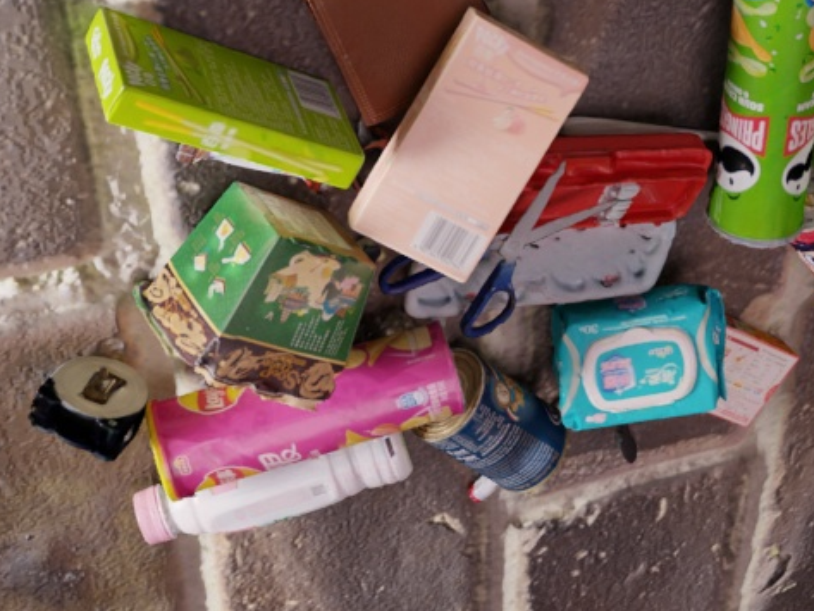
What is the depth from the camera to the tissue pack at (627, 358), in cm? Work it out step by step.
Opposite edges: (551, 356), (723, 356)
Real span across the line of sight ≈ 13.0 cm
Span in the image = 723 − 551 = 172 px
Focal length ≈ 1580 px
Distance = focal length × real span / span in the image = 1580 × 13.0 / 172 = 119.4 cm
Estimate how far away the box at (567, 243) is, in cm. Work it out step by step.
Opposite edges: (460, 329), (709, 138)
Real span across the line of sight ≈ 21.8 cm
Span in the image = √((709 − 460)² + (329 − 138)²) = 314 px
Distance = focal length × real span / span in the image = 1580 × 21.8 / 314 = 109.7 cm
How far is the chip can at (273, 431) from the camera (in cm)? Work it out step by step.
Opposite edges: (154, 453), (455, 364)
Real span across the line of sight ≈ 21.8 cm
Span in the image = √((455 − 154)² + (453 − 364)²) = 314 px
Distance = focal length × real span / span in the image = 1580 × 21.8 / 314 = 109.7 cm
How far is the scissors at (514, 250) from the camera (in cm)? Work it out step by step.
Opposite edges: (381, 288), (636, 186)
Real span across the line of sight ≈ 18.5 cm
Span in the image = √((636 − 381)² + (288 − 186)²) = 275 px
Distance = focal length × real span / span in the image = 1580 × 18.5 / 275 = 106.3 cm
